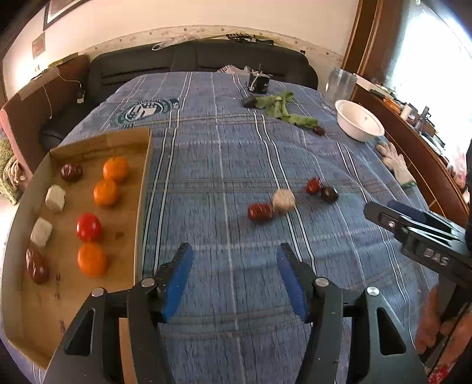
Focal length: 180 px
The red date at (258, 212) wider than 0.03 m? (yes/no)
no
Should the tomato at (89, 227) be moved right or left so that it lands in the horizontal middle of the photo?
right
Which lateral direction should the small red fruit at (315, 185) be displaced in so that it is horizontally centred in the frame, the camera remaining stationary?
left
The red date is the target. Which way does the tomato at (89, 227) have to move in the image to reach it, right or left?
right
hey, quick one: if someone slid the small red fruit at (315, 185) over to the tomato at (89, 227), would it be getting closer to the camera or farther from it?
closer
